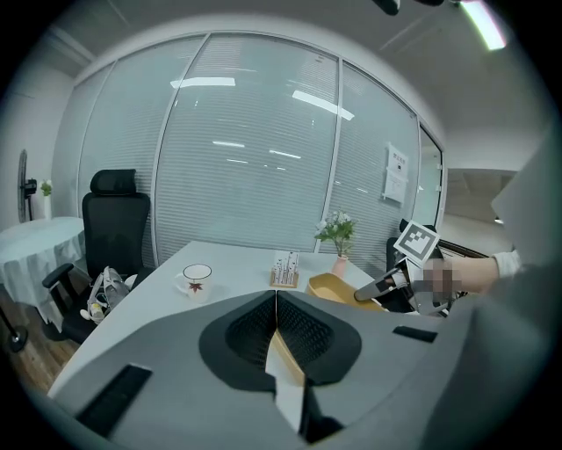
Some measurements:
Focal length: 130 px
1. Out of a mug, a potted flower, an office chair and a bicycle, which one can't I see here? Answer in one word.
Bicycle
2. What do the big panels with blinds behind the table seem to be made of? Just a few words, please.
Glass in metal frames
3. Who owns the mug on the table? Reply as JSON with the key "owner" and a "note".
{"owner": null, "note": "The photo doesn't show who owns the mug."}
4. Give the depth of the point at (272, 257) relative to the camera. Measure in centimeters. A rough figure will do.
Roughly 71 cm.
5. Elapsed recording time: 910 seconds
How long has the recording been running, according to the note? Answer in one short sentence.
The recording has been running for 910 seconds.
6. Check the photo: how much farther is the point at (199, 193) than the spot @ (336, 287), in centimeters? A rough figure will do.
It's 41 cm deeper.
